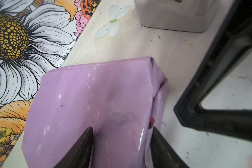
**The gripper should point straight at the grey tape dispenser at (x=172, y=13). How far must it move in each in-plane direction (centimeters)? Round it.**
8 centimetres to the right, 10 centimetres up

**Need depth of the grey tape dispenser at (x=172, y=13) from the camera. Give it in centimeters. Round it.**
15 centimetres

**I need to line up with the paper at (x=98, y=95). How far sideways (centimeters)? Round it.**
2 centimetres to the left

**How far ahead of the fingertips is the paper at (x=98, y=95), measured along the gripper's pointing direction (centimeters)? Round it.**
2 centimetres

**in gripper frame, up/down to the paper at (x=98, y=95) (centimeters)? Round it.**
3 centimetres up

